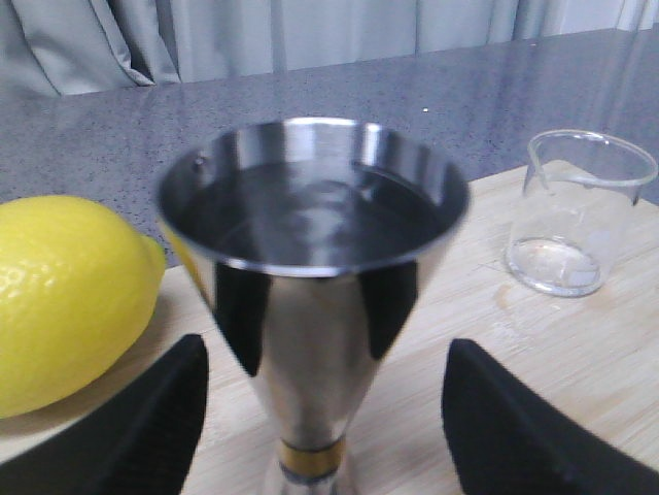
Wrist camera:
Q1. In the tool frame, what is the left/right and up/down move toward the steel jigger? (Unit: cm) A rough figure will do.
A1. left 0cm / up 5cm

Q2. Before grasping the lemon, should you move the gripper right?
A2. no

Q3. How far forward until the jaws are level with the lemon? (Unit: cm) A rough figure will do.
A3. 4cm

